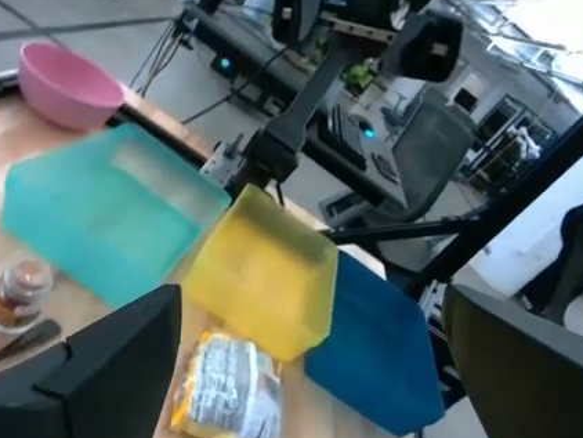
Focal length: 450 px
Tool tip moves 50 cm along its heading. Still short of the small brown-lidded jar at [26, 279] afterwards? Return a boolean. false
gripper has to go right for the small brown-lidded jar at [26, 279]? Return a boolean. false
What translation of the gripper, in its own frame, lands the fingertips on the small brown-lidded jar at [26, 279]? left by 21.1 cm, down by 11.0 cm, forward by 22.5 cm
